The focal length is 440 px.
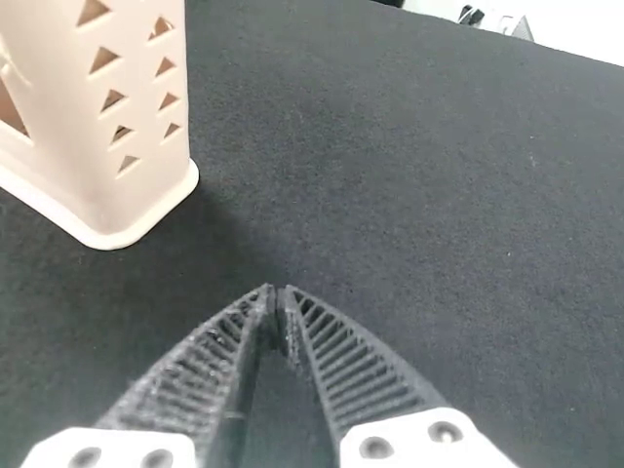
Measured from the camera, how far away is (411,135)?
0.282 m

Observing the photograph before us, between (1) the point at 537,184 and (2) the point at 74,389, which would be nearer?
(2) the point at 74,389

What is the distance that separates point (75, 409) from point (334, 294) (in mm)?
114

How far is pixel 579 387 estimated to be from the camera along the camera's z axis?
0.198m

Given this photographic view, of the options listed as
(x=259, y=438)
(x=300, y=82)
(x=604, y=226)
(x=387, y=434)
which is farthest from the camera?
(x=300, y=82)

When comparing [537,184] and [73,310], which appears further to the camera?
[537,184]

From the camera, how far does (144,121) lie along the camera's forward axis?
0.173m

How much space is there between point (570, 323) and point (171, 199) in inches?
8.09

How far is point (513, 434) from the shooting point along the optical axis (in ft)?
0.599

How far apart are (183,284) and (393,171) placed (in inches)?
5.36

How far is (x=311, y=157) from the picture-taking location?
0.258 m

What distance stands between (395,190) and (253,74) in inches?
4.91

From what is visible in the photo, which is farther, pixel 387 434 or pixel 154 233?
pixel 154 233

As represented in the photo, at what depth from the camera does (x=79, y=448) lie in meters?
0.075

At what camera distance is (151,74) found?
16.2cm

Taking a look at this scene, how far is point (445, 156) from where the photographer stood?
274 millimetres

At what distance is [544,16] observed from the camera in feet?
3.291

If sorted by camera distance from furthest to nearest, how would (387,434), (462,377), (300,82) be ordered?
(300,82) > (462,377) > (387,434)

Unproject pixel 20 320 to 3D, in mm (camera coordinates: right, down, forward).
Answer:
(-116, 37, 181)

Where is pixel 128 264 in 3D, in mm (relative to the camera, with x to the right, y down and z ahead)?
(-81, 17, 202)

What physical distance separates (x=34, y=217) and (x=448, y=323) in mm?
201

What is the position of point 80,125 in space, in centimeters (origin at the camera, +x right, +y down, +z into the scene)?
(-7.5, -3.4, 14.8)

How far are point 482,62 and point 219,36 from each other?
0.197m
